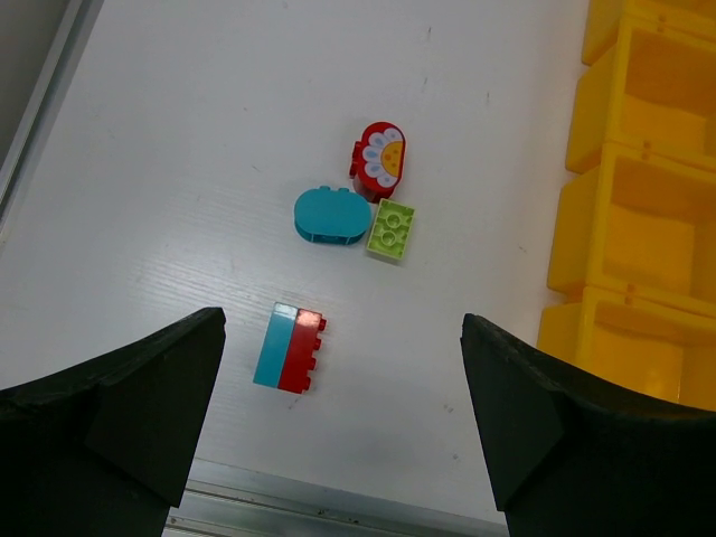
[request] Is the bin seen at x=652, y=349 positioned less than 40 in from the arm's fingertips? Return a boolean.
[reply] true
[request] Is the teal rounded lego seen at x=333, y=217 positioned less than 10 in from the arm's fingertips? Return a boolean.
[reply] true
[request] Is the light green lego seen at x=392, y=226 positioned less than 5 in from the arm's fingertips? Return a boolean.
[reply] false
